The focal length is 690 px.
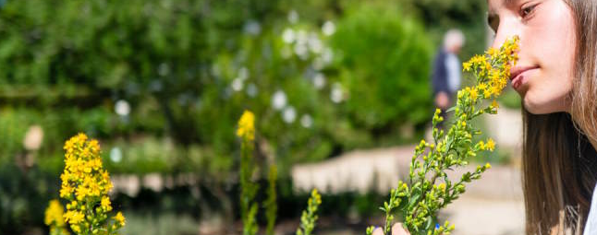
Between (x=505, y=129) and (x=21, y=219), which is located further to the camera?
(x=505, y=129)

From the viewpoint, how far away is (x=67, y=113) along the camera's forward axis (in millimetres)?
14021

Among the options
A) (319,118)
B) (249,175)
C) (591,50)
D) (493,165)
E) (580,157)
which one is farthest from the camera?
(319,118)

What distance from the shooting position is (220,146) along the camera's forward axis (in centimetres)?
776

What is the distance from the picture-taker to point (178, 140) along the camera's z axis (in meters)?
7.59

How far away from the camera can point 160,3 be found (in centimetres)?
1255

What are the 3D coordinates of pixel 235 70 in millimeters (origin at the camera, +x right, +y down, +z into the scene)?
(-661, -501, 7509)

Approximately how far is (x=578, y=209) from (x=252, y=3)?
43.1ft

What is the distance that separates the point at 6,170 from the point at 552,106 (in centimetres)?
724

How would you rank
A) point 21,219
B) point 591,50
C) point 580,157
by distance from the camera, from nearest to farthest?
point 591,50 < point 580,157 < point 21,219

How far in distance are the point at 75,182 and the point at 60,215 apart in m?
0.65

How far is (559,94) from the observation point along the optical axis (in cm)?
119

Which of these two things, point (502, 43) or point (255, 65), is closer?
point (502, 43)

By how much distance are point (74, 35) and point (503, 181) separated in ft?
30.1

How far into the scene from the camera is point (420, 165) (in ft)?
3.94

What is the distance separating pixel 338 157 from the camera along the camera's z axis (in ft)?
44.1

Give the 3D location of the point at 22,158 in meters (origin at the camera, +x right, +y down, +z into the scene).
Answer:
(-3.07, 0.48, 8.12)

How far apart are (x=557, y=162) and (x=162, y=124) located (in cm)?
741

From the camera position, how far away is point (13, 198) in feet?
23.4

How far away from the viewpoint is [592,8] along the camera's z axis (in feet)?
3.73

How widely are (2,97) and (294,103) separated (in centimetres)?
733

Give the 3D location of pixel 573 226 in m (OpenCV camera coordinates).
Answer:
(0.64, 0.25, 1.54)

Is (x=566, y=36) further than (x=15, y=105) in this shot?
No
